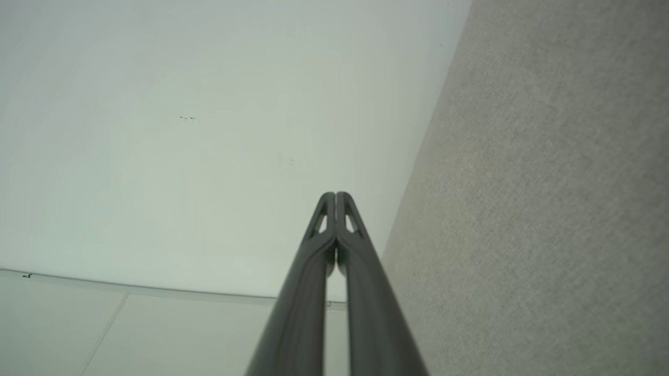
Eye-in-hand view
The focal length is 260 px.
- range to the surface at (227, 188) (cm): 72
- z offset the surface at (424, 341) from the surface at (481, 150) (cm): 7
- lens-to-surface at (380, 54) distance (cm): 51
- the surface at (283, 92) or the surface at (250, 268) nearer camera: surface at (283, 92)
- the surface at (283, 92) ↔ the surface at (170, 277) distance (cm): 78
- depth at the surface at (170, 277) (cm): 90
